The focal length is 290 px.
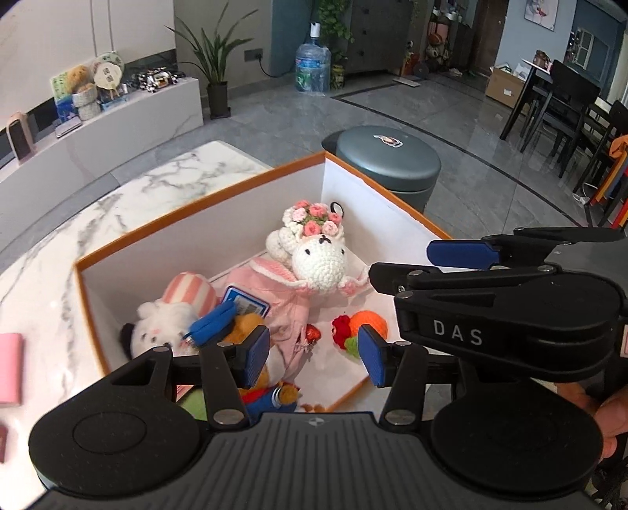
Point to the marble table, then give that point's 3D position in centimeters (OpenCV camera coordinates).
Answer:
(130, 196), at (-32.9, -11.6, 43.5)

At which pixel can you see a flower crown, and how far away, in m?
[317, 210], 0.302 m

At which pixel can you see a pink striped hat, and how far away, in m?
[192, 292], 0.252 m

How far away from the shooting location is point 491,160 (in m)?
1.558

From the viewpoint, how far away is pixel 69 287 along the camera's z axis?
306mm

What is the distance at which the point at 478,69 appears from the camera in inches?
159.88

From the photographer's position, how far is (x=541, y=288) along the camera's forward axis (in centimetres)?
7.9

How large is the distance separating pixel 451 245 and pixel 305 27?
2532mm

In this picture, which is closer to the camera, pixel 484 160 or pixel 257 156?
pixel 257 156

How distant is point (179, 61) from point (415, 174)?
65.61 inches

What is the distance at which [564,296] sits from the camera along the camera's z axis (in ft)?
0.232

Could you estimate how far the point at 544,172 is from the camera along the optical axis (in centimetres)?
162.7

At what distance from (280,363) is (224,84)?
1781 mm

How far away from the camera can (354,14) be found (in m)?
1.697

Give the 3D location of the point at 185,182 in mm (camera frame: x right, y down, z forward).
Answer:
(-229, -140, 464)

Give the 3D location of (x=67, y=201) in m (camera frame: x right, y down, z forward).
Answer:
(-1.240, -0.306, 1.043)

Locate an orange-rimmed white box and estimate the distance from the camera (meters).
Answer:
[236,220], 0.297 meters

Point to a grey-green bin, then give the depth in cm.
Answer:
(389, 165), 55.3 cm

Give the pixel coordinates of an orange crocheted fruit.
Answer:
(371, 322)

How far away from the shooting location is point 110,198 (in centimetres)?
43.1

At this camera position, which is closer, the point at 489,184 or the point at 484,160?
the point at 489,184

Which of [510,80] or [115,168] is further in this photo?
[510,80]

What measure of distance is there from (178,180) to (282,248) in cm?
29.3
